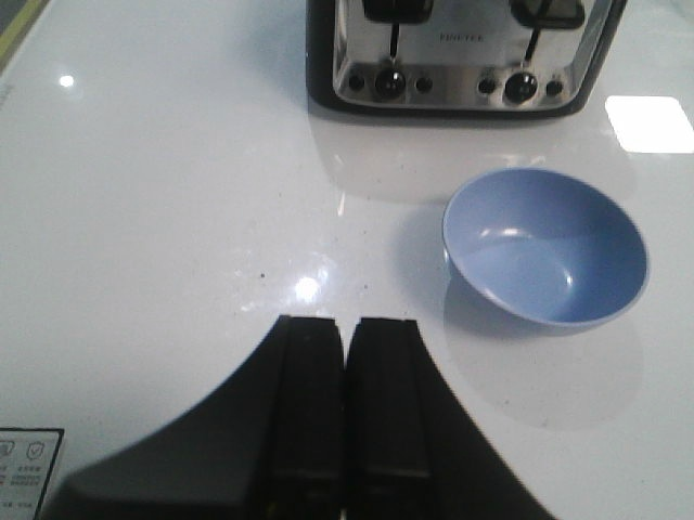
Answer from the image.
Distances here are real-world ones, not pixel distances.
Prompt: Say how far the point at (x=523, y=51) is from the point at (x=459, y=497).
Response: 44.5 cm

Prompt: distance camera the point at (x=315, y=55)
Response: 45.8 cm

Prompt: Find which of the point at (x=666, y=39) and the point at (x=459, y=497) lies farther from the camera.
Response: The point at (x=666, y=39)

